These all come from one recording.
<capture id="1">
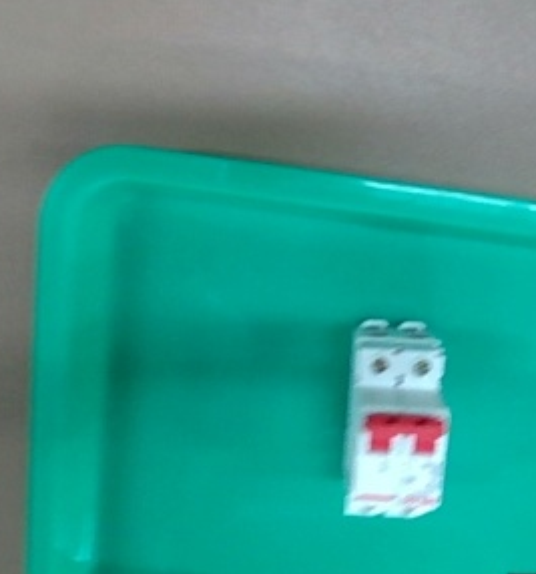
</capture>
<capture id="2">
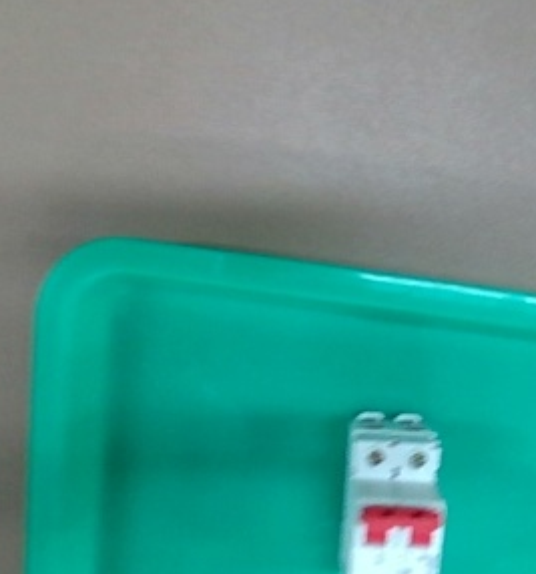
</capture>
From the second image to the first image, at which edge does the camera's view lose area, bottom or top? top
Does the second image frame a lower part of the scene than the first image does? no
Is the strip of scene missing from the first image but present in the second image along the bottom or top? top
